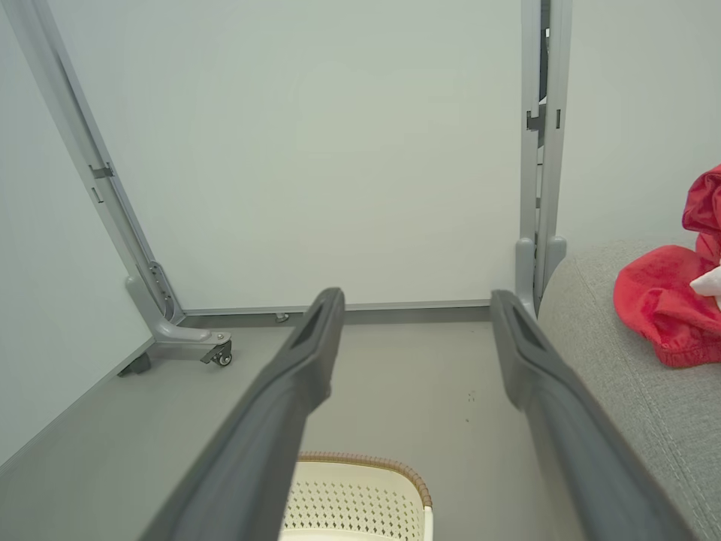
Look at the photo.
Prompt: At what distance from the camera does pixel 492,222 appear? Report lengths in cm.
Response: It's about 78.8 cm away.

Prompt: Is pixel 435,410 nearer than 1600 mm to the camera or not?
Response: Yep

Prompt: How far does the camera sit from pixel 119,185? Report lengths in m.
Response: Somewhere near 0.964 m.

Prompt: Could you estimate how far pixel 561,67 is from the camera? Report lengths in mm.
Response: 628 mm.

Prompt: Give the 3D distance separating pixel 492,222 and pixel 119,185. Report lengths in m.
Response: Approximately 0.907 m.

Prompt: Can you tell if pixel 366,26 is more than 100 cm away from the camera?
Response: Nope

